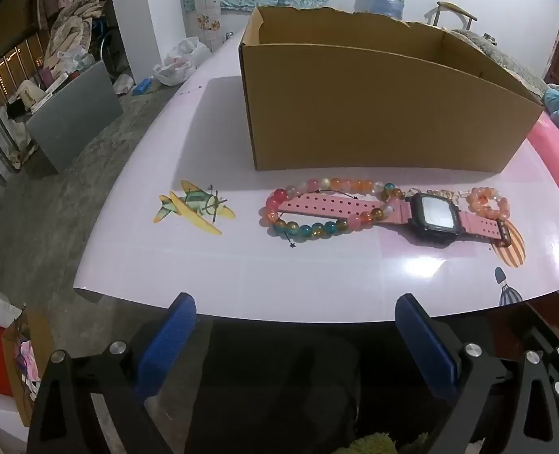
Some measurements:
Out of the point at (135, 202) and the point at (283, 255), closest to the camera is the point at (283, 255).
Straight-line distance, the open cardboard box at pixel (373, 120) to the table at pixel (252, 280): 14.6cm.
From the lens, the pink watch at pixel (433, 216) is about 16.1cm away.
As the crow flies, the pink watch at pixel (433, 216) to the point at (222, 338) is 17.7cm.
